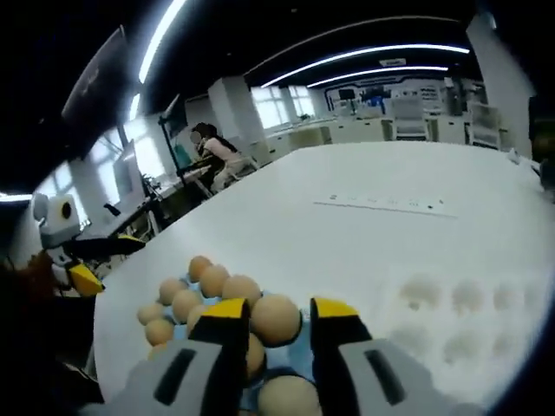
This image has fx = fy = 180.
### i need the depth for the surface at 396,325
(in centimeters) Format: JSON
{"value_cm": 11.7}

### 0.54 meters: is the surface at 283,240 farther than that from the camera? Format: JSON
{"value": false}

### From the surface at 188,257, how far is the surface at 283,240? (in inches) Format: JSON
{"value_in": 7.9}

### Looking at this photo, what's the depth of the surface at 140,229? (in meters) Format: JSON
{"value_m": 1.656}

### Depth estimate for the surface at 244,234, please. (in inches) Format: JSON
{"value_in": 13.9}

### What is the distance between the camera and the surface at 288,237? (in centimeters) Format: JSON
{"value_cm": 30.0}

